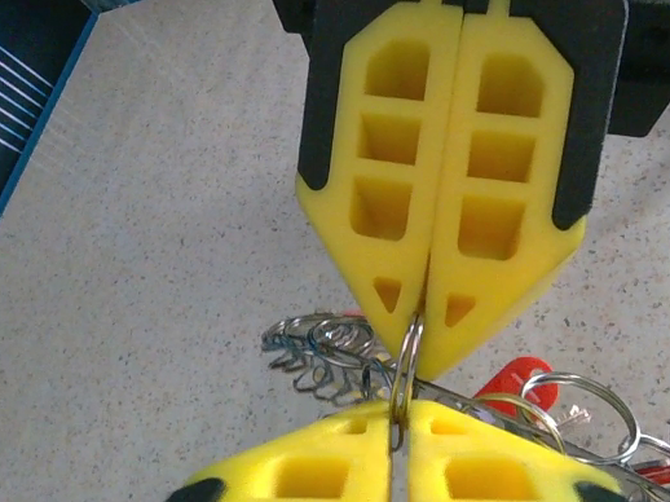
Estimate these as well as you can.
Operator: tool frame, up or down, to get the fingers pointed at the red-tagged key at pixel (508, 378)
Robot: Move the gripper down.
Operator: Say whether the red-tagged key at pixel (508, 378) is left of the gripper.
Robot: no
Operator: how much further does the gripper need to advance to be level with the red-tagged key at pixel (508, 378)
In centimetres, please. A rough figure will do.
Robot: That'd be 15 centimetres.
